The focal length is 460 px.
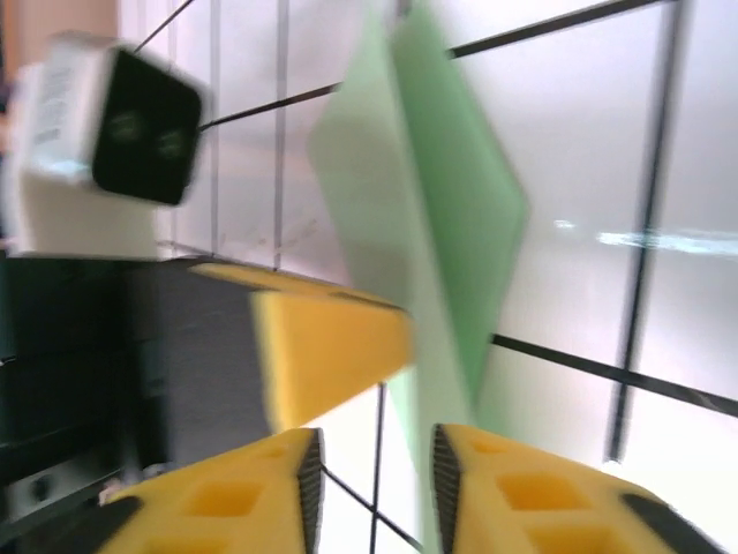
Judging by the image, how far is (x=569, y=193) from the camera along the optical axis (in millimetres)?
135

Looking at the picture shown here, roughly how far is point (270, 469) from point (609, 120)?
12.3cm

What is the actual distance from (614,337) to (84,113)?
15.7cm

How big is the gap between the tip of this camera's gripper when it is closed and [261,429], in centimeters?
3.1

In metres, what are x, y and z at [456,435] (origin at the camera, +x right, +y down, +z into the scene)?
(0.016, 0.028, 0.082)

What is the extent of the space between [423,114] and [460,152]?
1.00 inches

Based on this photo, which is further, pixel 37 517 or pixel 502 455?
pixel 37 517

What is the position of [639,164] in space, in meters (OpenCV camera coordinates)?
(0.072, -0.031, 0.120)

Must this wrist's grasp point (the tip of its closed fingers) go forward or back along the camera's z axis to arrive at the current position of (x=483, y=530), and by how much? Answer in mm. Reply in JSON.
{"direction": "back", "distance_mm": 37}

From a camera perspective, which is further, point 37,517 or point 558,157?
point 558,157

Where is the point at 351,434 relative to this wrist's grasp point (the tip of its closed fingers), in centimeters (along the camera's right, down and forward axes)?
(-1.1, 4.2, 13.5)

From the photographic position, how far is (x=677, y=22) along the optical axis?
0.112 meters

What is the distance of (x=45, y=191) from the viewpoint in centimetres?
12.8

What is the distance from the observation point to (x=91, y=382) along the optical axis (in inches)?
4.76

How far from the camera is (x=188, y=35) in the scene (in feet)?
1.206

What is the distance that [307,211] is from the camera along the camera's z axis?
24.6cm

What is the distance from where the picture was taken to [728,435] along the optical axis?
0.109 metres

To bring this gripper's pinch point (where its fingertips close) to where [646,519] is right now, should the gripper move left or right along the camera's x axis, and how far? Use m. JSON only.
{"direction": "right", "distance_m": 0.033}

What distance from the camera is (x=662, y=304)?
0.387 ft

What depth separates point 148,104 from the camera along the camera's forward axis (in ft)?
0.438

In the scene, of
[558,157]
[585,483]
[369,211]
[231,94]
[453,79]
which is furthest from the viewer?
[231,94]

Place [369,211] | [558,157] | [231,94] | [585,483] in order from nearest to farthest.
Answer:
[585,483] → [558,157] → [369,211] → [231,94]

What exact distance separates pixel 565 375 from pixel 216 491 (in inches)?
4.28

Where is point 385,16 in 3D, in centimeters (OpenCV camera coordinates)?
(0.7, -11.2, 19.1)

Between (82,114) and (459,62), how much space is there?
122mm

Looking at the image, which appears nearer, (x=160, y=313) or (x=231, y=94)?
(x=160, y=313)

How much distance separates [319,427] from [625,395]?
0.542 feet
